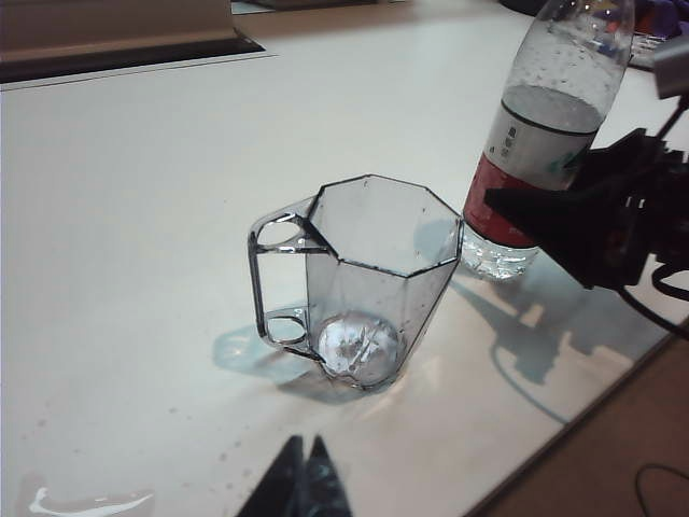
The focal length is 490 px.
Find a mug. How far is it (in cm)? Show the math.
Location: (379, 239)
Opposite edges: (302, 355), (387, 178)
Span in pixels = √((387 - 302)² + (355 - 178)²) = 196 px
Actual span ≈ 11.2 cm
Depth = focal length · actual span / span in pixels = 490 · 11.2 / 196 = 28.0 cm
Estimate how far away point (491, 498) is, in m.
0.251
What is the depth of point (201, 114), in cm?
50.5
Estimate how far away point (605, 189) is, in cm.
27.4
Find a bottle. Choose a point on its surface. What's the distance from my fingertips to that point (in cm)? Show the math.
Where the fingertips would meet: pixel (305, 455), depth ≈ 9.5 cm
Bottle: pixel (573, 56), depth ≈ 27.0 cm
Forward = object depth - fingertip depth = 27.0 - 9.5 = 17.5 cm
Right of the fingertips ≈ 13.0 cm
Down from the fingertips ≈ -15.0 cm
Straight-line distance = √(forward² + right² + down²) = √(17.5² + 13.0² + (-15.0)²) = 26.5 cm
